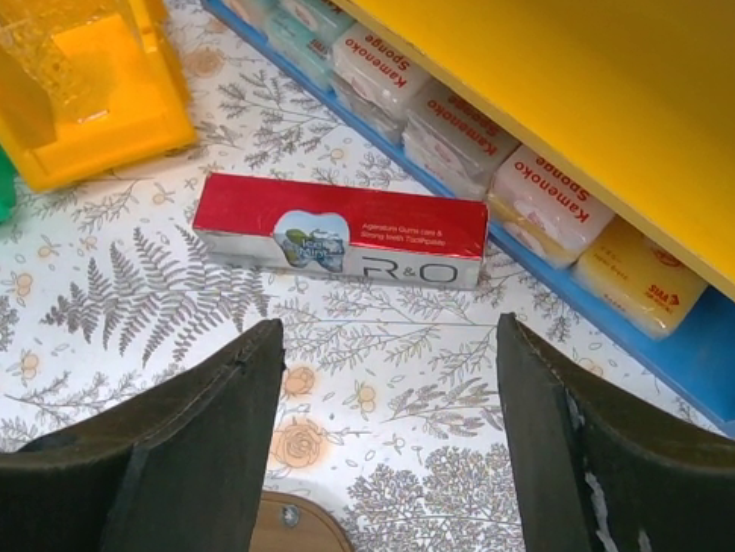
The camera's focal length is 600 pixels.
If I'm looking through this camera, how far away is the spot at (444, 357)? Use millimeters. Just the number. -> 388
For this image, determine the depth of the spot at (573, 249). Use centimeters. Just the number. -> 35.0
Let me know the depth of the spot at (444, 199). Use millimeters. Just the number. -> 371
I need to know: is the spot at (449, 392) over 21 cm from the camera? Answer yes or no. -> yes
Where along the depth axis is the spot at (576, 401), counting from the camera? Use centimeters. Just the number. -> 9.1
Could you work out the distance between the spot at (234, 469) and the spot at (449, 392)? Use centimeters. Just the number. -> 28.6
